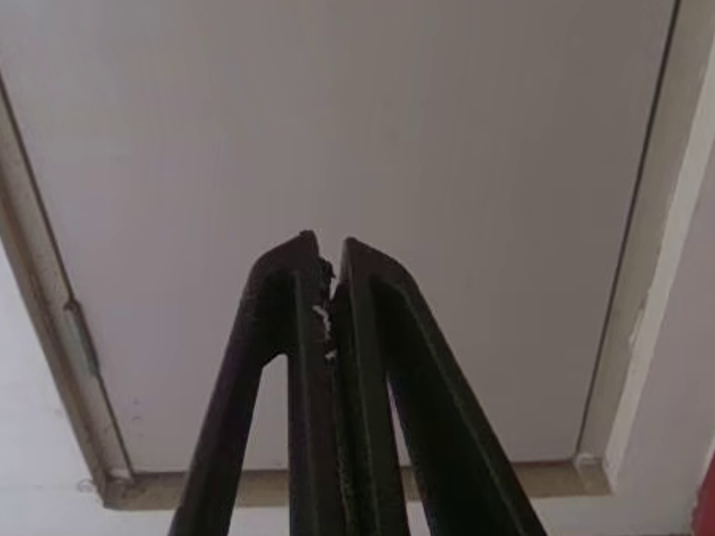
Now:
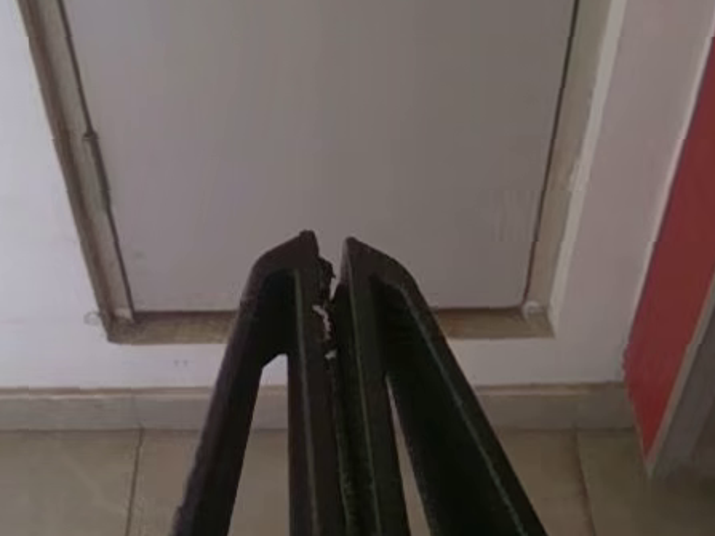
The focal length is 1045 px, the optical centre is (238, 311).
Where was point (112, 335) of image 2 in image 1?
[109, 500]
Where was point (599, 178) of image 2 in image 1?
[668, 338]
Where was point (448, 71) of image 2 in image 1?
[490, 228]
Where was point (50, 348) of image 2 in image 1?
[39, 514]
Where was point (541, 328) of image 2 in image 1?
[596, 484]
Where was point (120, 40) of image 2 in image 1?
[102, 207]
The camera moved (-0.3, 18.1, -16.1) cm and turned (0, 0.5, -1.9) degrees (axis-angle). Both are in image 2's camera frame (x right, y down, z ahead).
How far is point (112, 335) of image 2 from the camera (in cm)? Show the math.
Match in image 1: (109, 500)
Lens distortion: small
Corrected for the turn = (109, 500) rotated by (0, -0.5, 1.9) degrees = (94, 496)
Shift in y = 496 − 335 = 161 px
Pixels from centre = 496 − 311 = 185 px
Depth = (focal length × move down − pixels from centre × move ahead) / shift = (1045 × 18.1 − 185 × (-16.1)) / 161 = (18914.5 − (-2978.5)) / 161 = 21893 / 161 = 136.0 cm
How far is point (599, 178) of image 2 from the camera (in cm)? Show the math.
Match in image 1: (668, 338)
Lens distortion: small
Corrected for the turn = (668, 338) rotated by (0, -0.5, 1.9) degrees = (656, 352)
Shift in y = 352 − 178 = 174 px
Pixels from centre = 352 − 311 = 41 px
Depth = (focal length × move down − pixels from centre × move ahead) / shift = (1045 × 18.1 − 41 × (-16.1)) / 174 = (18914.5 − (-660.1)) / 174 = 19574.6 / 174 = 112.5 cm
